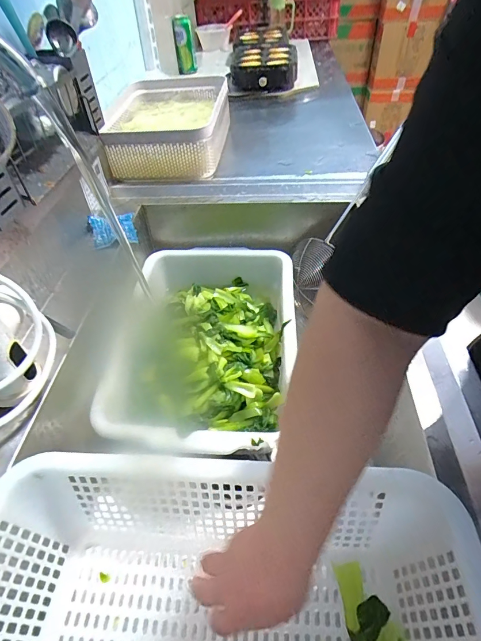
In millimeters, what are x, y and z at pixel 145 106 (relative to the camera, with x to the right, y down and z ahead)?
(-293, -659, 1127)

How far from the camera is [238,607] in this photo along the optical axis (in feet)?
1.049

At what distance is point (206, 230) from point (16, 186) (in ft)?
1.364

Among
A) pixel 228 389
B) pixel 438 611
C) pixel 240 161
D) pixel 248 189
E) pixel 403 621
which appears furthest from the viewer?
pixel 240 161

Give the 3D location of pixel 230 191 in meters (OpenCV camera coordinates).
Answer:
(-0.021, -0.269, 0.767)

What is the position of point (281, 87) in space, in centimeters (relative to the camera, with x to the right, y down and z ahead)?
(14.8, -84.1, 132.0)

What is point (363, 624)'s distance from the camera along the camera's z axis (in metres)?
0.356

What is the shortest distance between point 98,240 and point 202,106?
0.612 meters

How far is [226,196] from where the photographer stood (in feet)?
2.520

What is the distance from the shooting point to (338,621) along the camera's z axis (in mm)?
370

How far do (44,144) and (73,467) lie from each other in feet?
1.500

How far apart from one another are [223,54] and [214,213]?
1941mm

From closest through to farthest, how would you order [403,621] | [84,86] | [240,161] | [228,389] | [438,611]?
[438,611] → [403,621] → [228,389] → [84,86] → [240,161]

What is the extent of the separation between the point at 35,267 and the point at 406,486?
1.822ft

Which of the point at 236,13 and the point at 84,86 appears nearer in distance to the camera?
the point at 84,86

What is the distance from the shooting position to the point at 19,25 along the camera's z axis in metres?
0.638

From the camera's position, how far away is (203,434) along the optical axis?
50.7cm

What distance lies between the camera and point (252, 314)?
73.6 centimetres

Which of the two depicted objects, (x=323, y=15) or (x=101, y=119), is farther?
(x=323, y=15)

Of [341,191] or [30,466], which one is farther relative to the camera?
[341,191]

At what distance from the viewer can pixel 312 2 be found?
6.968 ft

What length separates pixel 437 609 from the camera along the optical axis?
319mm

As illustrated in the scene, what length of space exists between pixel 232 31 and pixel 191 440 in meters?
2.687
